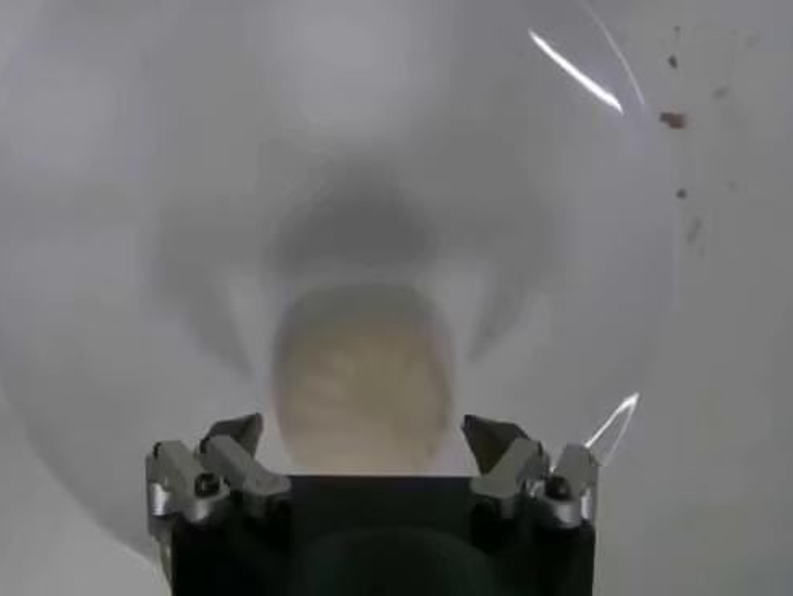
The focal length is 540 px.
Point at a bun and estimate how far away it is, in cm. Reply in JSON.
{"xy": [361, 379], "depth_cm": 25.1}
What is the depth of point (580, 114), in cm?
25.5
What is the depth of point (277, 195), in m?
0.255
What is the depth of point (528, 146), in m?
0.262
